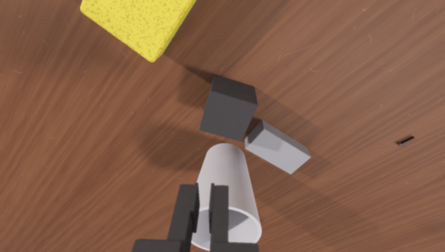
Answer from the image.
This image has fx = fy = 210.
[INFO] the bolt side-to-side offset from the jaws: Right: 8.4 inches.
[INFO] the cup approach-axis distance ahead of gripper: 3.0 inches.
[INFO] fingertip advance needed to reach the bolt: 5.0 inches.
